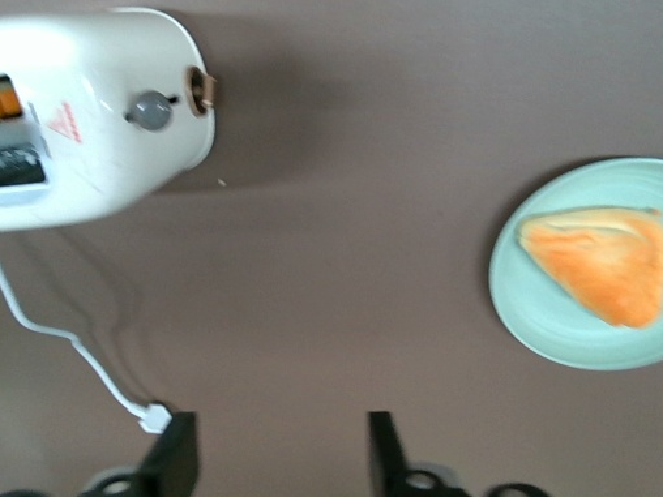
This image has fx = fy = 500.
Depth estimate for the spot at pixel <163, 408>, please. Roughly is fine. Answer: 0.59 metres
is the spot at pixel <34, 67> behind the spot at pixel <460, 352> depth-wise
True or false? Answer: False
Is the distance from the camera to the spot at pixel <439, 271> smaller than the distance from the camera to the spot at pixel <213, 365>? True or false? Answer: True
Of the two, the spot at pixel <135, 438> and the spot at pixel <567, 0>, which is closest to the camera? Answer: The spot at pixel <567, 0>
